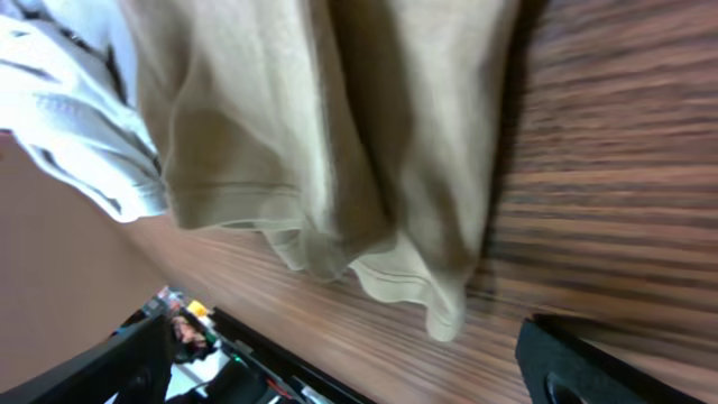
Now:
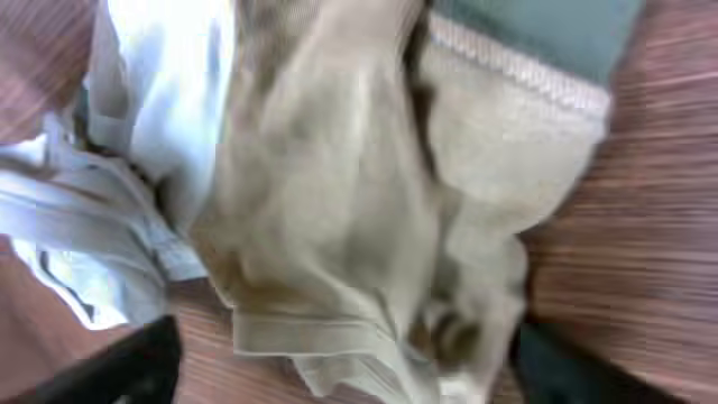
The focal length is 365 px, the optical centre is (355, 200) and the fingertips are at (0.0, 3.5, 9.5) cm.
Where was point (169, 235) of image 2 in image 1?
[125, 110]
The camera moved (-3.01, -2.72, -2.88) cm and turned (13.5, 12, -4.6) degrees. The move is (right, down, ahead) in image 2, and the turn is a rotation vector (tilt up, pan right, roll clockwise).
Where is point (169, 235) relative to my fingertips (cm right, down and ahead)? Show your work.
In image 1: (125, 110)
Lens distortion: small
Without the rotation = (125, 110) rotated by (-13.5, -12, 4.6) degrees = (19, 167)
Disparity in x = 19 - 169 = -150 px
Pixels from centre = 19 - 355 = -336 px
Depth = (focal length × move right - pixels from centre × move ahead) / disparity = (365 × (-3.01) - (-336) × (-2.88)) / (-150) = (-1098.65 - 967.68) / (-150) = -2066.33 / (-150) = 13.8 cm
Right of the camera = (x - centre x) × depth / focal length = (169 - 355) × 13.8 / 365 = -7.0 cm
Down from the camera = (y - centre y) × depth / focal length = (235 - 200) × 13.8 / 365 = 1.3 cm
From the fingertips = (right, down, depth) - fingertips = (-7.0, 1.3, 13.8) - (0.0, 3.5, 9.5) = (-7.0, -2.2, 4.3) cm
Between the fingers? no
